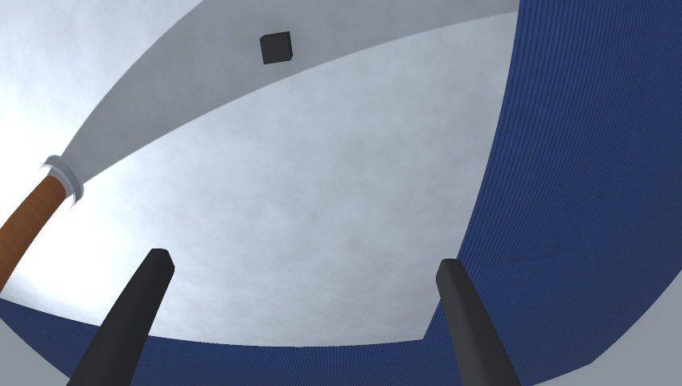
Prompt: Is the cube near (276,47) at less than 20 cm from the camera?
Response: No.

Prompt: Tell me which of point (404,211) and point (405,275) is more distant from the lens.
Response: Point (405,275).

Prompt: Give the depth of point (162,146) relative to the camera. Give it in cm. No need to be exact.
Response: 36 cm.

